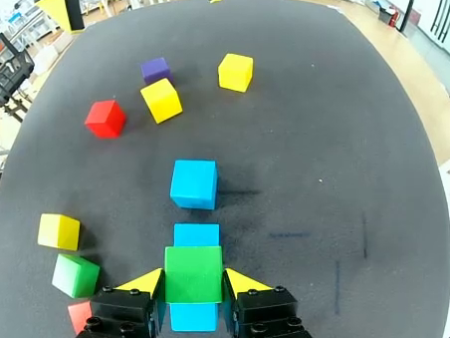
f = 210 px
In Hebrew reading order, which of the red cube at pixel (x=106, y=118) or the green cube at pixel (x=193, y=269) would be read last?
the red cube

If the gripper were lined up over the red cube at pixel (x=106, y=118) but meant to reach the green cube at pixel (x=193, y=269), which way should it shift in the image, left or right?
right

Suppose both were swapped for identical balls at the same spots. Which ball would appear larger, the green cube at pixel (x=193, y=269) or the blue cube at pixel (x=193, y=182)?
the green cube

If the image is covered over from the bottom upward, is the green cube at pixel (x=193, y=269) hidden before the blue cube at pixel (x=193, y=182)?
yes

